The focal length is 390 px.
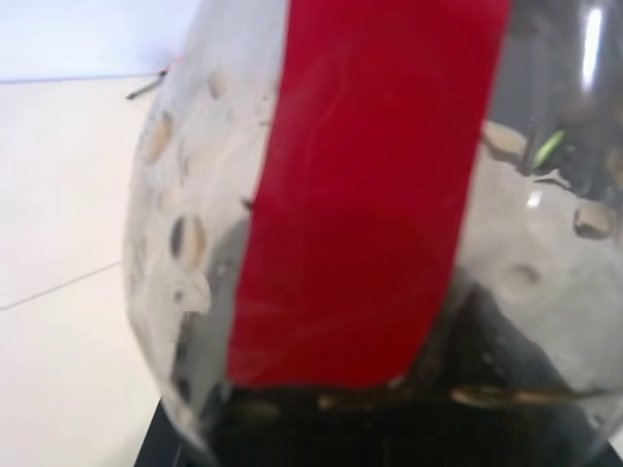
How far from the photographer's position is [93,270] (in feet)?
0.84

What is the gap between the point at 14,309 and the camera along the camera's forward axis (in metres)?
0.22

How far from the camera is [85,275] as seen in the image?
0.831ft

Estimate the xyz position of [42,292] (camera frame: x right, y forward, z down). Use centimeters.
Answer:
(-16.8, 23.7, 3.6)

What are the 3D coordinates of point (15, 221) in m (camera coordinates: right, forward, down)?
(-0.222, 0.283, -0.010)

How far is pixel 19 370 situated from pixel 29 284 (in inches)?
2.50

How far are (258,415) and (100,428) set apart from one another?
0.15 meters

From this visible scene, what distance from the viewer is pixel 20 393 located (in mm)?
188

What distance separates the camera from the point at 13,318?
21.9cm

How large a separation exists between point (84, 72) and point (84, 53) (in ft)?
0.09

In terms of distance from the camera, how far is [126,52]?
1.928 ft

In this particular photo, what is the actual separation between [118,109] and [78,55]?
0.441 ft

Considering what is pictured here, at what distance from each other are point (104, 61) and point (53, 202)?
367mm

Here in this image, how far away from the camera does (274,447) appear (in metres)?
0.07

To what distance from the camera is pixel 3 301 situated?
8.91 inches

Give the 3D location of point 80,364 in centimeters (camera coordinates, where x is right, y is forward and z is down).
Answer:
(-12.5, 20.6, 7.0)

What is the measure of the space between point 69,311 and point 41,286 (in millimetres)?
30

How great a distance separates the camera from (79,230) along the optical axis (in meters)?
0.29
